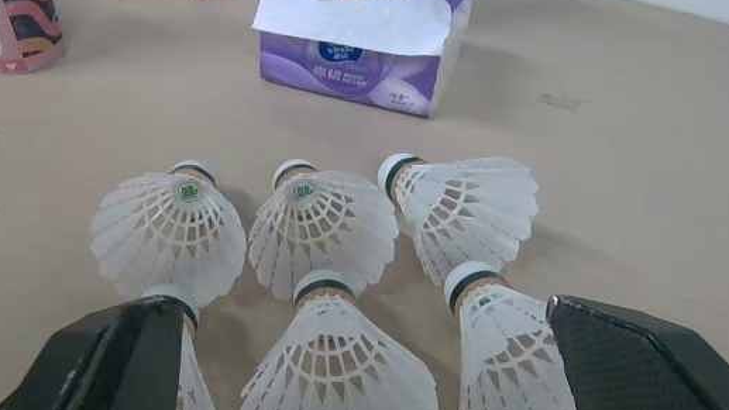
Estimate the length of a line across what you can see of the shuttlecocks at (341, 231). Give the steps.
True size: about 6.4 cm
Opposite edges: (250, 236), (397, 228)
Apparent size = sqrt((397 - 250)^2 + (236 - 228)^2) = 147 px
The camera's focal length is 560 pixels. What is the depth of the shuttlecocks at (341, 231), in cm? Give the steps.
Distance = focal length * true size / apparent size = 560 * 6.4 / 147 = 24.4 cm
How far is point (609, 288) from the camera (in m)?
0.255
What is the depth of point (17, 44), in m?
0.354
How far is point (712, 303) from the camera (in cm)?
25.2
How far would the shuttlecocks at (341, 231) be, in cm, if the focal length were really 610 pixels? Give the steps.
Distance = focal length * true size / apparent size = 610 * 6.4 / 147 = 26.6 cm
